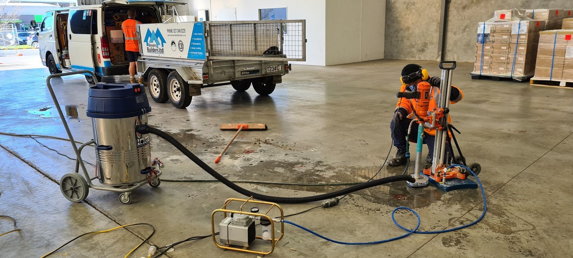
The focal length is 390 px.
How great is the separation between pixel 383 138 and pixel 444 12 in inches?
432

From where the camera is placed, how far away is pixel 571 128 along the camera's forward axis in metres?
5.34

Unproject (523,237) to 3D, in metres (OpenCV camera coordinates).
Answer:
(1.62, 0.74, 2.65)

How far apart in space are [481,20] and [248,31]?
10400 mm

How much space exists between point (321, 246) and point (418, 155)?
132 cm

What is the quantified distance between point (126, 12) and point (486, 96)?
338 inches

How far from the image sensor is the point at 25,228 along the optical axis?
2.97 metres

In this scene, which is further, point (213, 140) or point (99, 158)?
point (213, 140)

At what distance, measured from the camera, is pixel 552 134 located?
16.6ft

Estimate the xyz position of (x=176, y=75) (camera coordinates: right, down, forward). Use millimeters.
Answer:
(-2031, -998, 7172)

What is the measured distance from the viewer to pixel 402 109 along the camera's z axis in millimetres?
3951

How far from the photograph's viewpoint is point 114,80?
11.7m

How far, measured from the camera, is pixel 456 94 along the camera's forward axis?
355 cm

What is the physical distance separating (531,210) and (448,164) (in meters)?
0.83

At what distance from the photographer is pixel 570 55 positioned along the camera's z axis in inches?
325

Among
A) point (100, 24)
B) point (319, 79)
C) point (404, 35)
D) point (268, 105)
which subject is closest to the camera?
point (268, 105)

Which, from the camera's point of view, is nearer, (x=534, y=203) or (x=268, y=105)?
(x=534, y=203)

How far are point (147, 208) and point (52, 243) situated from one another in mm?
721

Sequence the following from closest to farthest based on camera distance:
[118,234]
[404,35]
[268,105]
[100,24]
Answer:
[118,234] → [268,105] → [100,24] → [404,35]

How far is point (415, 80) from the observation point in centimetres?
371

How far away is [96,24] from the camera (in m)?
9.21

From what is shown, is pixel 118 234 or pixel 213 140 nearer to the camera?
pixel 118 234

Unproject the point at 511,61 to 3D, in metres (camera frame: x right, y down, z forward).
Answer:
(5.44, -1.63, 9.39)
